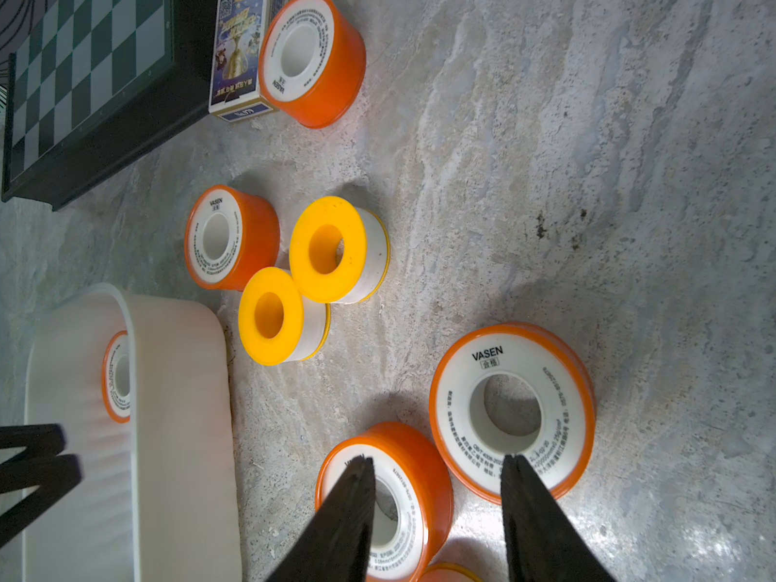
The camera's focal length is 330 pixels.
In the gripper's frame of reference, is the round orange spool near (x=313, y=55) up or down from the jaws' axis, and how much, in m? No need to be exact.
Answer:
0.12 m up
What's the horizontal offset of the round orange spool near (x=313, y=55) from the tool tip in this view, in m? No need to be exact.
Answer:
0.07 m left
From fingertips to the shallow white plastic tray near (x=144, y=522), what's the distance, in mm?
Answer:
approx. 203 mm
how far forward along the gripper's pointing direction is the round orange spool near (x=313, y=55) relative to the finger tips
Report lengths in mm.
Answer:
approx. 171 mm
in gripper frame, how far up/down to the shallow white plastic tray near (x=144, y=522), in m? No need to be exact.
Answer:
0.11 m down
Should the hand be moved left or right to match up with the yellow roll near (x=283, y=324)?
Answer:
left
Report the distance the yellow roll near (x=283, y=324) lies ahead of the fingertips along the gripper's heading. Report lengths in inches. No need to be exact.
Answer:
approx. 4 in
